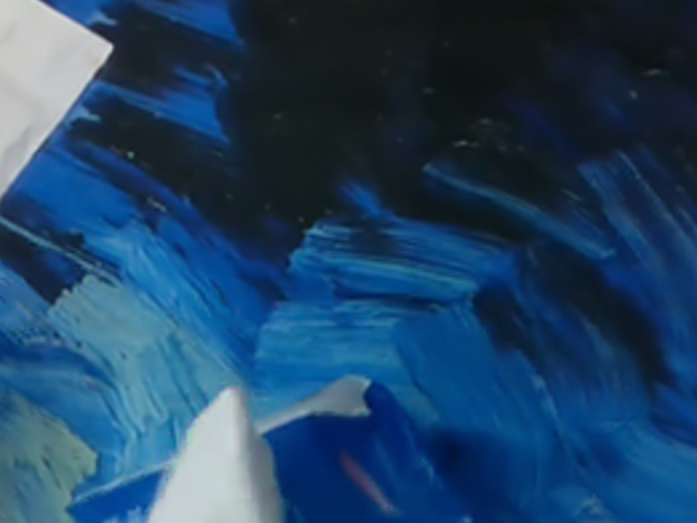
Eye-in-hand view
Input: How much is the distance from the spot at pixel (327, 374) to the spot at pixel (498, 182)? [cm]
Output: Around 8.1 centimeters
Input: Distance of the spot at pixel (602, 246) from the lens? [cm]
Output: Around 37.5 centimeters
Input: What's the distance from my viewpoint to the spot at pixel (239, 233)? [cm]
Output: Around 37.5 centimeters
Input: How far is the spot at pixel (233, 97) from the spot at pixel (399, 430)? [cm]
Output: Around 12.4 centimeters
